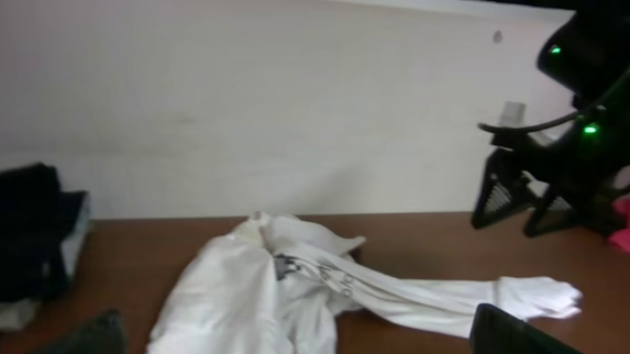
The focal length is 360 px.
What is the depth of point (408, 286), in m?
0.419
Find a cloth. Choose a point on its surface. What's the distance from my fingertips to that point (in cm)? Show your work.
Where the fingertips would meet: at (298, 325), depth ~ 9.5 cm
Cloth: at (272, 279), depth ~ 41.1 cm
Forward = object depth - fingertip depth = 41.1 - 9.5 = 31.6 cm
Right of the fingertips ~ -3.3 cm
Down from the fingertips ~ 5.9 cm
Straight-line distance = sqrt(forward**2 + right**2 + down**2) = sqrt(31.6**2 + (-3.3)**2 + 5.9**2) = 32.3 cm
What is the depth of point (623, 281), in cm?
52.1
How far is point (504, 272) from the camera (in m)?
0.528
